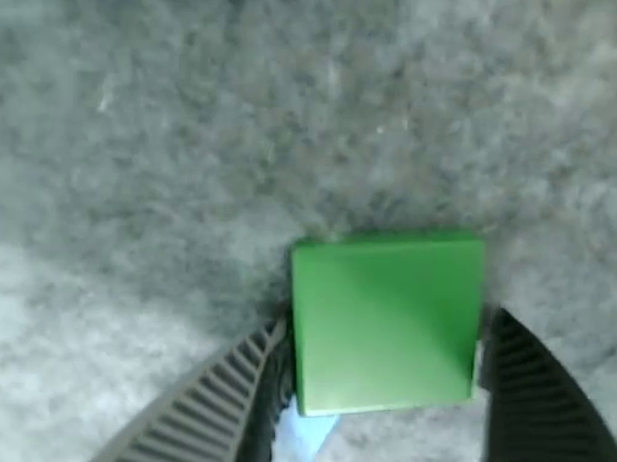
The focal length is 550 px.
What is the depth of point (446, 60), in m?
0.093
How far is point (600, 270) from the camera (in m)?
0.122
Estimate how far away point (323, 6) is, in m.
0.087
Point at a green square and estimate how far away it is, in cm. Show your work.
Position in the image: (385, 304)
Edges: (295, 327), (479, 319)
Span in pixels = √((479 − 295)² + (327 − 319)²) = 184 px
Actual span ≈ 3.8 cm
Distance = focal length × actual span ÷ span in pixels = 550 × 3.8 ÷ 184 = 11.4 cm
